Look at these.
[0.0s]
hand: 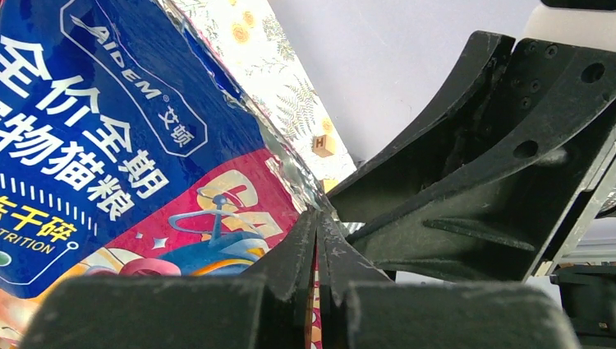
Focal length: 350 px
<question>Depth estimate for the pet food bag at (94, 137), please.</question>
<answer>0.158 m</answer>
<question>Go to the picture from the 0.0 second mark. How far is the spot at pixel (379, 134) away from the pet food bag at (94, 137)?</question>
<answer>0.638 m</answer>
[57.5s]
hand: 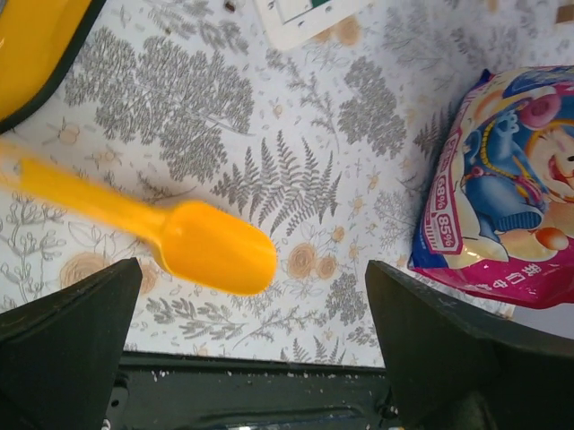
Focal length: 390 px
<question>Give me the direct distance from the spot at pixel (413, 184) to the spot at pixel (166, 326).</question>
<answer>0.354 m</answer>
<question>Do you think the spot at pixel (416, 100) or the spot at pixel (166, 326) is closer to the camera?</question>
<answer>the spot at pixel (166, 326)</answer>
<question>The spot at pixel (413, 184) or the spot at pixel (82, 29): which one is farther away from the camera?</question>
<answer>the spot at pixel (413, 184)</answer>
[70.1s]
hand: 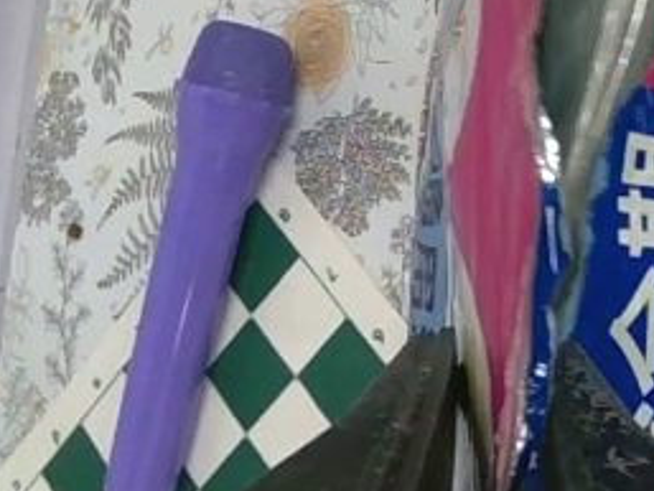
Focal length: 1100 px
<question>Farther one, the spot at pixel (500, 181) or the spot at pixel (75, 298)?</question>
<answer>the spot at pixel (75, 298)</answer>
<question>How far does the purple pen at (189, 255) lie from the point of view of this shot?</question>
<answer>0.488 m</answer>
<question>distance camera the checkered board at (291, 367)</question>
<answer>0.487 m</answer>
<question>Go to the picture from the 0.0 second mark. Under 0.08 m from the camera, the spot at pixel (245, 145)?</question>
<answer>no</answer>
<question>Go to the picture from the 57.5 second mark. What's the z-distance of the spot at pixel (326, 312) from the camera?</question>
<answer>0.461 m</answer>
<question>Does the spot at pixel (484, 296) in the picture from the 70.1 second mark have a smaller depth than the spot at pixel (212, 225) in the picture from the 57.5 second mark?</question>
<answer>yes</answer>
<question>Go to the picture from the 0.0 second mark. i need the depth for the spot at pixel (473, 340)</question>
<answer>0.030 m</answer>
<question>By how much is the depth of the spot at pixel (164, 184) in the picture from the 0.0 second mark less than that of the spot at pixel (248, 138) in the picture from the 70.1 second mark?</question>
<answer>0.314 m</answer>
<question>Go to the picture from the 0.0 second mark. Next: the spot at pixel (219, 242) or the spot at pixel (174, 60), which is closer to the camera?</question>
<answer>the spot at pixel (174, 60)</answer>
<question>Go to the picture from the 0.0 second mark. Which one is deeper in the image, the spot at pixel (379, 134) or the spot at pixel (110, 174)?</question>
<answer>the spot at pixel (379, 134)</answer>
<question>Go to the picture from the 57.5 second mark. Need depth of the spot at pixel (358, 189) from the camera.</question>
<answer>0.449 m</answer>
